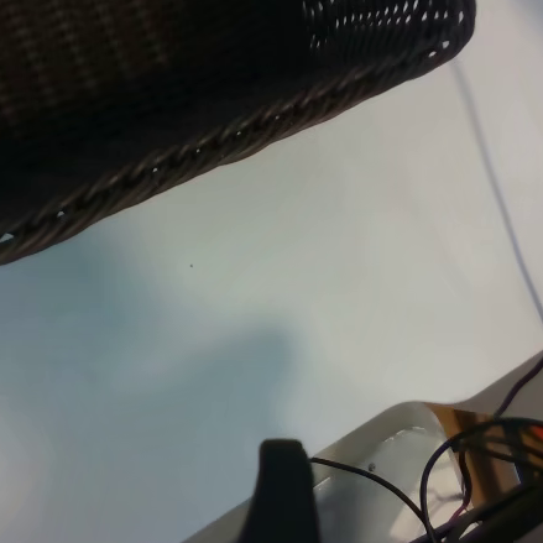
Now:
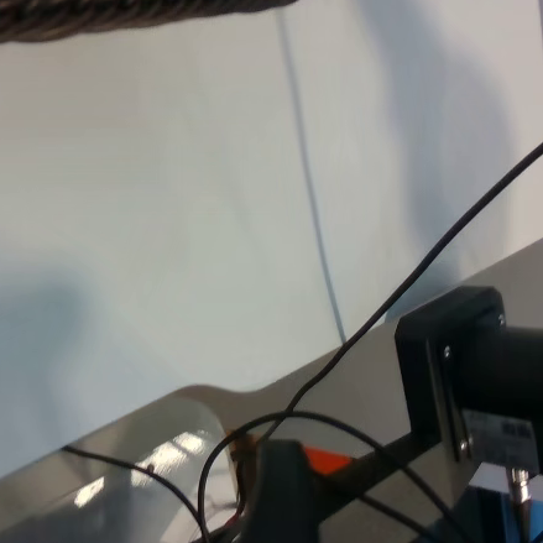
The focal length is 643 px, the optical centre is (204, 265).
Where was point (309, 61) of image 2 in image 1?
[477, 71]
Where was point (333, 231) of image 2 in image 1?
[526, 232]
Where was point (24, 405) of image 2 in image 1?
[257, 437]
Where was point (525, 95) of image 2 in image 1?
out of view
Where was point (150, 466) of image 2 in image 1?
[371, 466]
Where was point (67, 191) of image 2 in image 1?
[266, 251]
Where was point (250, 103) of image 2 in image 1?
[421, 129]
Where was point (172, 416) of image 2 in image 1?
[384, 419]
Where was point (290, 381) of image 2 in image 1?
[499, 386]
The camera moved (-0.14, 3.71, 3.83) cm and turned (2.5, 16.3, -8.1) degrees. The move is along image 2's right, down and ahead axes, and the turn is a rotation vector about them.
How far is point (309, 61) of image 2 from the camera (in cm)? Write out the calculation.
In image 1: (477, 71)
Lens distortion: small
Corrected for the turn = (477, 71) rotated by (-2.5, -16.3, 8.1) degrees = (298, 139)
Parallax in y = 139 - 61 = 78 px
Pixels from centre = 139 - 265 = -126 px
Depth = (focal length * move down - pixels from centre * move ahead) / parallax = (643 * 3.71 - (-126) * 3.83) / 78 = (2385.53 - (-482.58)) / 78 = 2868.11 / 78 = 36.8 cm
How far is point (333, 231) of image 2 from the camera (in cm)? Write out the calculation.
In image 1: (526, 232)
Lens distortion: small
Corrected for the turn = (526, 232) rotated by (-2.5, -16.3, 8.1) degrees = (321, 291)
Parallax in y = 291 - 231 = 60 px
Pixels from centre = 291 - 265 = 26 px
Depth = (focal length * move down - pixels from centre * move ahead) / parallax = (643 * 3.71 - 26 * 3.83) / 60 = (2385.53 - 99.58) / 60 = 2285.95 / 60 = 38.1 cm
